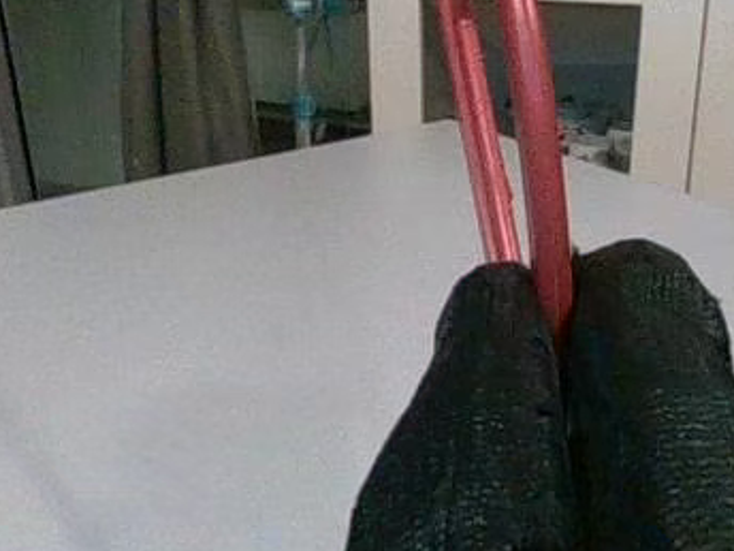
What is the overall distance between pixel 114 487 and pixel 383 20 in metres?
0.765

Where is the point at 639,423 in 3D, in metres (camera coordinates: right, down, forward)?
(0.021, 0.012, 0.066)

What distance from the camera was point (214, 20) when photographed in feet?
4.716

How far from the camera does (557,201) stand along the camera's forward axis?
9.1 cm

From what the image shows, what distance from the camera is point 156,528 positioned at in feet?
1.092

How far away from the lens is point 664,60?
90.4cm

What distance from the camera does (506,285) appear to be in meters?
0.087

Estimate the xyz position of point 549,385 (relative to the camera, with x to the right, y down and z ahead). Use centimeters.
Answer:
(1.6, 1.0, 7.5)

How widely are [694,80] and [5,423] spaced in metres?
0.768

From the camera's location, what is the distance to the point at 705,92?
899mm

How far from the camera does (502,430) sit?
0.067 meters

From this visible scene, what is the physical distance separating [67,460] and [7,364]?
0.322 feet

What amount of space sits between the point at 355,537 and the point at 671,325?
0.033 metres

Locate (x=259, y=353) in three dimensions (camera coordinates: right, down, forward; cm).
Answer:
(-5.3, 3.9, 44.9)

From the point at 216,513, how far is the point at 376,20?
778 mm

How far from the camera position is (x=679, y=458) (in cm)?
6.2

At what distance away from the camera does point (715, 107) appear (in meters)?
0.901

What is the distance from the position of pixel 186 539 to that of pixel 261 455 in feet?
0.171
